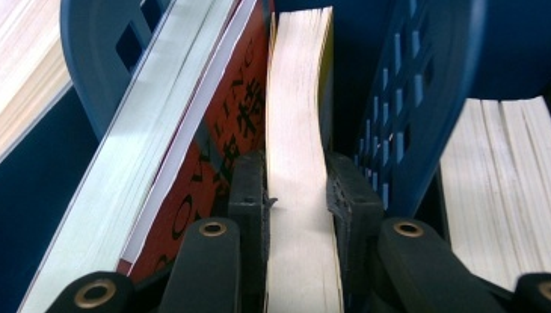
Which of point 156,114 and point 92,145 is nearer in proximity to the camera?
point 156,114

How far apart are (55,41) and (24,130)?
3.4 centimetres

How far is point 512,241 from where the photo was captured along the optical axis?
3.96 inches

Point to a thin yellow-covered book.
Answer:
(304,88)

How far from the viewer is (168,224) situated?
0.248 ft

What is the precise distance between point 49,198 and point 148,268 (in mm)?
59

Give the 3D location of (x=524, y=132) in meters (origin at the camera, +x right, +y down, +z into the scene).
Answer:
(0.088, -0.009, 0.119)

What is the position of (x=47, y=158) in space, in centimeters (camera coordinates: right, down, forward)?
(-6.8, 0.0, 9.4)

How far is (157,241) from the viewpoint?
0.239 ft

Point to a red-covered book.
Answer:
[234, 136]

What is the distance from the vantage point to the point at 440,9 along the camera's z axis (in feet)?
0.255

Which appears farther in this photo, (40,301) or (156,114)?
(156,114)

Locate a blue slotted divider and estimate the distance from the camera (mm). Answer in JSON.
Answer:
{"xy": [409, 88], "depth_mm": 97}

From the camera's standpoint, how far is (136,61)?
0.324ft

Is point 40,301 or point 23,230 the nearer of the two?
point 40,301

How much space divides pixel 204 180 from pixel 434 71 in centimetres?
6.3

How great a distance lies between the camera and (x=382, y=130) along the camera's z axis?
12.9 centimetres

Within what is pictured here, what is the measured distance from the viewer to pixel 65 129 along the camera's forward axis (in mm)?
97

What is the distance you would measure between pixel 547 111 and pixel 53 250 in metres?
0.161

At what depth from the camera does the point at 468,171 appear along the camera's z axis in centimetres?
11.2
